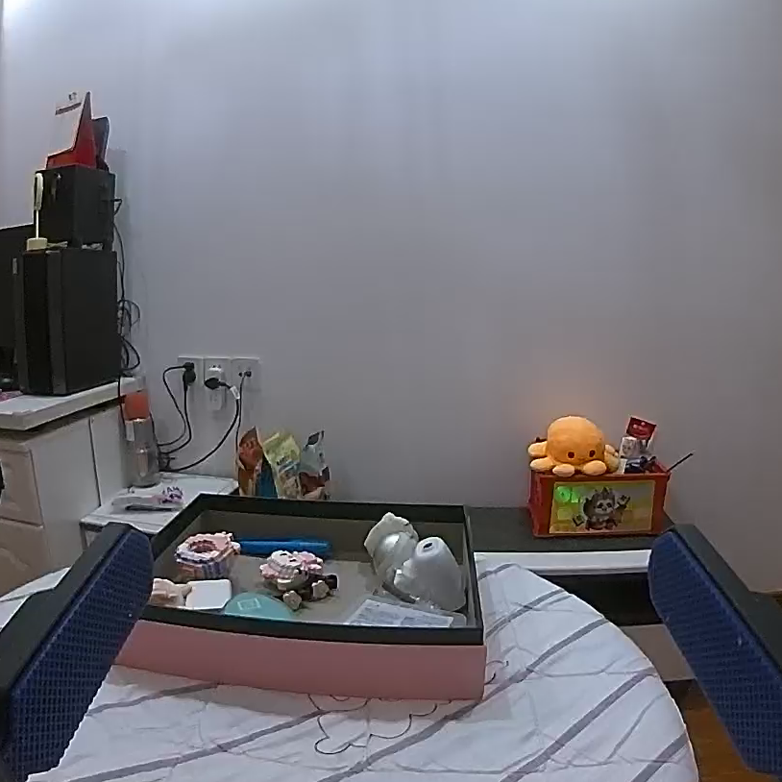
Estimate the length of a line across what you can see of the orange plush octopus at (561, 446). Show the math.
Real size ≈ 19.6 cm
Edge pixels: (528, 448), (609, 444)
Size in pixels = sqrt((609 - 528)^2 + (448 - 444)^2) = 81 px
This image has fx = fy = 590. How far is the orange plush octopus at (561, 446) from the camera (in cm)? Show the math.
Distance from the camera = focal length * real size / size in pixels = 590 * 19.6 / 81 = 142.8 cm
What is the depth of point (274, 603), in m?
0.421
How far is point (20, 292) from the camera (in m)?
1.271
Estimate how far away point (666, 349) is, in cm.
147.0
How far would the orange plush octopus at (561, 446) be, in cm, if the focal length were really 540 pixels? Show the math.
Distance from the camera = focal length * real size / size in pixels = 540 * 19.6 / 81 = 130.7 cm
